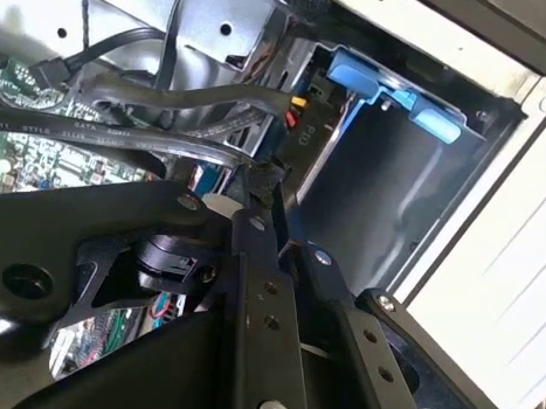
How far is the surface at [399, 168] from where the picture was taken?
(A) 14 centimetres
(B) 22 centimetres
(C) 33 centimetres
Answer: B
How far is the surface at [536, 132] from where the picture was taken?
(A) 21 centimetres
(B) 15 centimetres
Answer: B
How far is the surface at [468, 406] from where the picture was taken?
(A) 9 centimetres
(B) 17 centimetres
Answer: A
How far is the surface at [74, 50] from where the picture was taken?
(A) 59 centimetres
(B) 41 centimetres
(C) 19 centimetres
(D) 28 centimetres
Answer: D
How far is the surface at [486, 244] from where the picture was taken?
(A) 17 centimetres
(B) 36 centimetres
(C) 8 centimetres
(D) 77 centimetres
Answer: B
